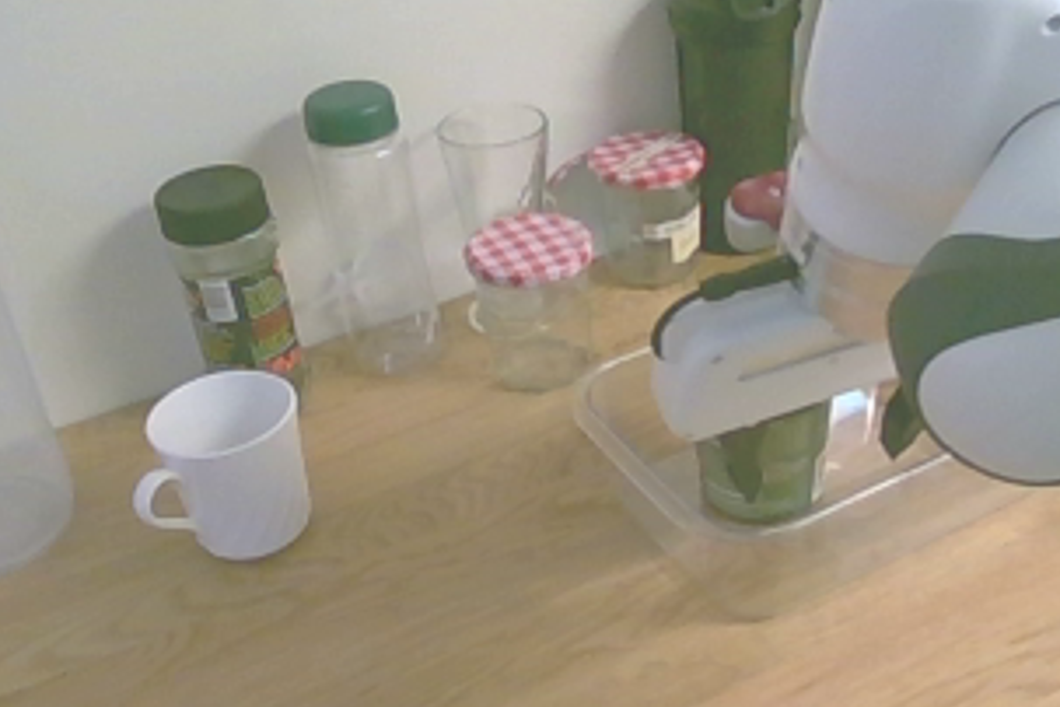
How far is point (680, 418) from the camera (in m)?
0.630
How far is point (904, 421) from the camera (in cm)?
73.3
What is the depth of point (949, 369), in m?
0.445
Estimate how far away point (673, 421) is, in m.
0.633
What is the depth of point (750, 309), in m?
0.599
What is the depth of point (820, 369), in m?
0.638
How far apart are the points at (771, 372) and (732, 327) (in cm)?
4.2
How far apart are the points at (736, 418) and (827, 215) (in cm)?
12.9
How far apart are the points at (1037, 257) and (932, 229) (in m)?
0.122
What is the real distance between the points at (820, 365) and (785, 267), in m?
0.063
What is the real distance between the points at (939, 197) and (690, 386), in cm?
14.5
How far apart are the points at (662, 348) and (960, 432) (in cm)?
18.0
